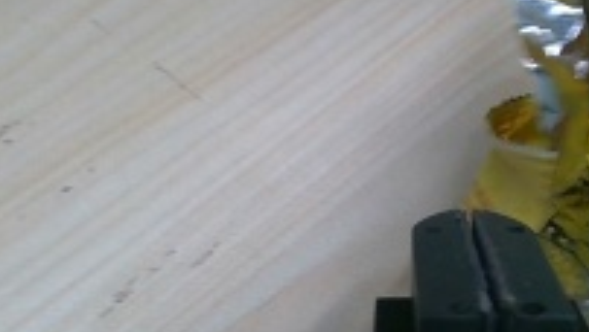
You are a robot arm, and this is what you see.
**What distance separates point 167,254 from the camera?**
15.6 centimeters

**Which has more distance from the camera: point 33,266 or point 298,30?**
point 298,30

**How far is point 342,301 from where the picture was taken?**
14.6 centimeters

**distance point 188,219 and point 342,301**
4.3 centimeters

